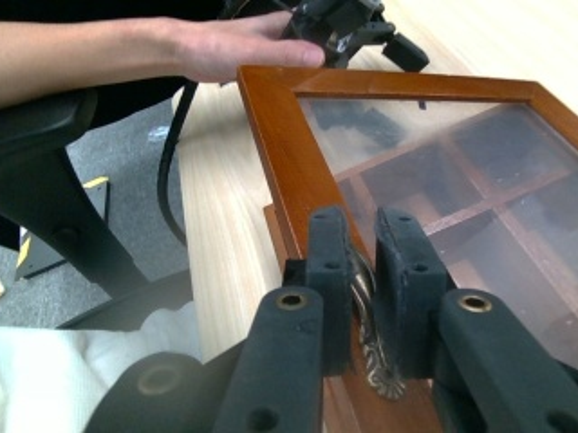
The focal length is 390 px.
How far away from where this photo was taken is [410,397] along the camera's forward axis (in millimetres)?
89

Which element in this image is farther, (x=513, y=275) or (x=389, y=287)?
(x=513, y=275)

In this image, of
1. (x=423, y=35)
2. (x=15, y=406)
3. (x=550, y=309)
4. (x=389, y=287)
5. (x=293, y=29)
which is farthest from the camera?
(x=423, y=35)

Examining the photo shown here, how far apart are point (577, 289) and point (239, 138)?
0.317m

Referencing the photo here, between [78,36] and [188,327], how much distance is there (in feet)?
0.883

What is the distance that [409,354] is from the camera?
0.263 feet

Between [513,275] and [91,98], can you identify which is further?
[91,98]

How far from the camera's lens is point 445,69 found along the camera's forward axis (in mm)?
361

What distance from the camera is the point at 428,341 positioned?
7.9 centimetres

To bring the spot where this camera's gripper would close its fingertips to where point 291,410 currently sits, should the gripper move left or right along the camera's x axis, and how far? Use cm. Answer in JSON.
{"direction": "left", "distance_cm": 1.9}

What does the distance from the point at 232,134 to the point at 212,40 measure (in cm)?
11.0

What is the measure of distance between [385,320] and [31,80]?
1.216 ft

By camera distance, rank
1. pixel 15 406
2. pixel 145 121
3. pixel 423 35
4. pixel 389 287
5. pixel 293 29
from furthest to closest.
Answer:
pixel 145 121, pixel 423 35, pixel 15 406, pixel 293 29, pixel 389 287

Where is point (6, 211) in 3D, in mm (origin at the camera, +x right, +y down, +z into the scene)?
(-283, -5, 420)

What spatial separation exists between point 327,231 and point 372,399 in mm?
40

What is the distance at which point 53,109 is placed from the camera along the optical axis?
347 millimetres

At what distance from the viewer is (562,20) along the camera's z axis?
1.132 feet

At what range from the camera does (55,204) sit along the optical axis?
1.408 feet

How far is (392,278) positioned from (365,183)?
0.112 meters

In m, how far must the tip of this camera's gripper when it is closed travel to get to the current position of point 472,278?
0.085

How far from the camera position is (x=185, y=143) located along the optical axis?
42.6 cm

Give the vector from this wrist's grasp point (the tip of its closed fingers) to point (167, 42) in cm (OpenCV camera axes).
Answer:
(-11.6, -14.9, 21.4)

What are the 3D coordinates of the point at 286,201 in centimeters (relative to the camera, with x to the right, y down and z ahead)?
(-0.1, -0.6, 16.2)

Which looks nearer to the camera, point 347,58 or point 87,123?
point 347,58

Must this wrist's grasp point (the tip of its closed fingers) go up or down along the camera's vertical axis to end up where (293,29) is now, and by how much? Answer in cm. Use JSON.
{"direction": "up", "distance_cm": 14.9}

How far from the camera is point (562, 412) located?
4.6cm

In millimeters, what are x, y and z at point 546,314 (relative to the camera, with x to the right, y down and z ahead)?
(110, 42, 157)
